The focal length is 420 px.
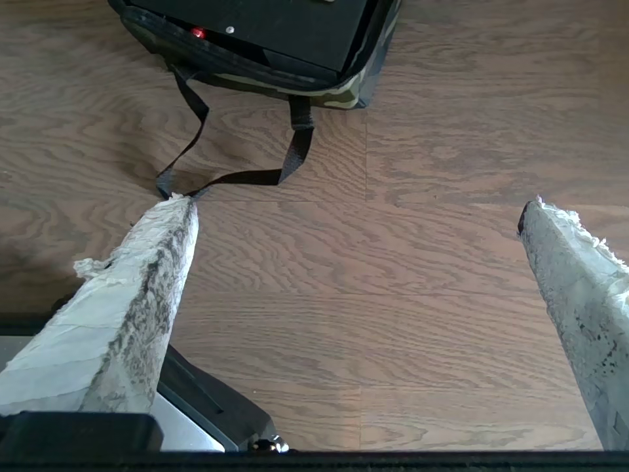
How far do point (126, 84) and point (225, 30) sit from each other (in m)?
0.234

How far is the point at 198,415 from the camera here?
1.266 feet

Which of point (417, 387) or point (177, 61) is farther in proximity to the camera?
point (417, 387)

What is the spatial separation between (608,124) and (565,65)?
100 millimetres

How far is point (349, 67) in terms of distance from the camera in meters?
0.441

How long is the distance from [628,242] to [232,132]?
570 millimetres

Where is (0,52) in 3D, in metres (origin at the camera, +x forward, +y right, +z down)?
(0.629, -0.458, -0.269)

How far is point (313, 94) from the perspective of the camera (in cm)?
44.6

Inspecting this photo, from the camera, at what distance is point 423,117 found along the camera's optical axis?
23.05 inches

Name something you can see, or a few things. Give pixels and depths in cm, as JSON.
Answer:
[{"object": "black webbing shoulder strap", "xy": [246, 176], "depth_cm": 59.3}]

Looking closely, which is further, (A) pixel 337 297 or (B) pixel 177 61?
(A) pixel 337 297

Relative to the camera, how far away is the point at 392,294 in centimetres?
58.5

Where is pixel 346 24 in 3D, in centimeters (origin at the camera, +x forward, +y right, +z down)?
(45.4, 3.5, -22.7)

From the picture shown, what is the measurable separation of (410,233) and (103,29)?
529mm

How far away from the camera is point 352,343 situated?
0.588m

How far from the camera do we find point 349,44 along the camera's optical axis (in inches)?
17.90

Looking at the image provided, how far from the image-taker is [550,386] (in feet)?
1.877

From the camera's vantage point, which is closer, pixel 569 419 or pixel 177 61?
pixel 177 61
